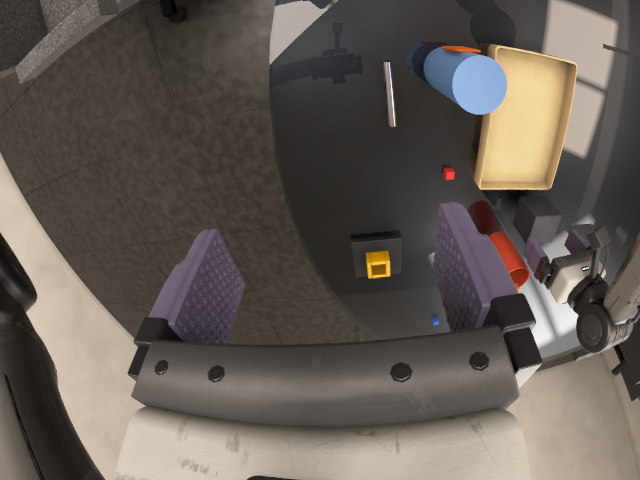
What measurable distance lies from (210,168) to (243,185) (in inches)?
6.93

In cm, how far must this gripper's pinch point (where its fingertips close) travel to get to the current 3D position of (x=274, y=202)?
127.8

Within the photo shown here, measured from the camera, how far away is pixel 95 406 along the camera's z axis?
5.831ft

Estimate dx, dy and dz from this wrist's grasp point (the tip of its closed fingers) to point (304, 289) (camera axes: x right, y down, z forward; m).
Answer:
(-0.099, 0.297, 1.644)

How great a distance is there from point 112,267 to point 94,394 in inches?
49.23

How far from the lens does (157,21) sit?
819mm

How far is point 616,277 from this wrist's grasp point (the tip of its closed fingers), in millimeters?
387

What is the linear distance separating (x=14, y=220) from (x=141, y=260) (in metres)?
1.143

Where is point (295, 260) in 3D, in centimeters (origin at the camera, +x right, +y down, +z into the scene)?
(-13.5, 11.3, 161.8)

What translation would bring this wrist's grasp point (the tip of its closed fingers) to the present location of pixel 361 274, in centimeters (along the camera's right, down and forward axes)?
(7.5, 6.2, 43.0)

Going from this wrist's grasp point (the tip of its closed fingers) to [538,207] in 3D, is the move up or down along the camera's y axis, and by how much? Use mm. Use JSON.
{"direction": "up", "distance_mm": 59}

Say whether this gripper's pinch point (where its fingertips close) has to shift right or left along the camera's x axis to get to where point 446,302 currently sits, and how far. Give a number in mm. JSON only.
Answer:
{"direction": "right", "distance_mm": 48}

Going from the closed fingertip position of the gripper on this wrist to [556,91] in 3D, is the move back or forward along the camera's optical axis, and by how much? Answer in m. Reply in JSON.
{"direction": "forward", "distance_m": 0.174}

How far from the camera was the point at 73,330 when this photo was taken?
177.5cm

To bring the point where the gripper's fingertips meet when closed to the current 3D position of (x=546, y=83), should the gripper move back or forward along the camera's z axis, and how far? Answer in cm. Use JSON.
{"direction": "forward", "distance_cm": 17.0}

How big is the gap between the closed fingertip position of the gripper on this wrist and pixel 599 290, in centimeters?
42.5

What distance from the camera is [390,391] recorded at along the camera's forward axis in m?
0.054

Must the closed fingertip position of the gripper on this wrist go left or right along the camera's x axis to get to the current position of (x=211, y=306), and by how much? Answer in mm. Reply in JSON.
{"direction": "left", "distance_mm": 48}

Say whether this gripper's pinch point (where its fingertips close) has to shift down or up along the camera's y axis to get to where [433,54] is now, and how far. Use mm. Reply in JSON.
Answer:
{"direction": "up", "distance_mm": 234}

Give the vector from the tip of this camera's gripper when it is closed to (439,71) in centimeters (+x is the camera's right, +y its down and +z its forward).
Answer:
(12.8, -19.0, 14.0)
